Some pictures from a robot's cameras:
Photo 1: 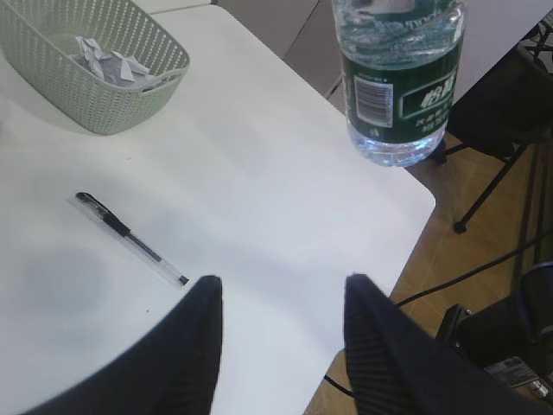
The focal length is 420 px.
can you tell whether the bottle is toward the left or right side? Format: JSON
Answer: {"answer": "right"}
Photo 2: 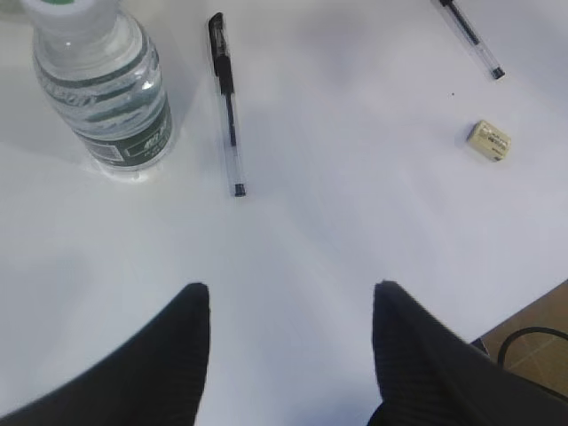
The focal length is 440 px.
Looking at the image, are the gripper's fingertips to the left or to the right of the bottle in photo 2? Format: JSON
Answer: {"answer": "right"}
